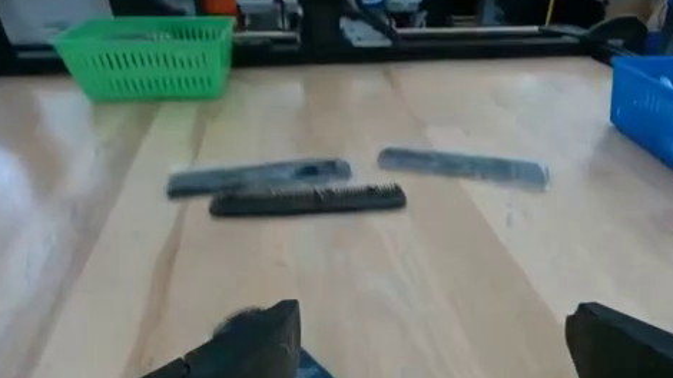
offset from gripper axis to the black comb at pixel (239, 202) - 11cm left, 3cm down
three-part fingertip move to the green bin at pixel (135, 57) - 24cm left, 6cm up, 37cm forward
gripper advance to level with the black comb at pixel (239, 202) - 20cm
